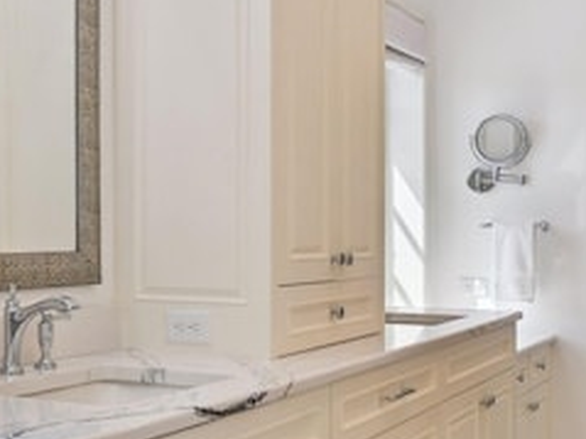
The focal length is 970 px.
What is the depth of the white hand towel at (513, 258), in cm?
420.7
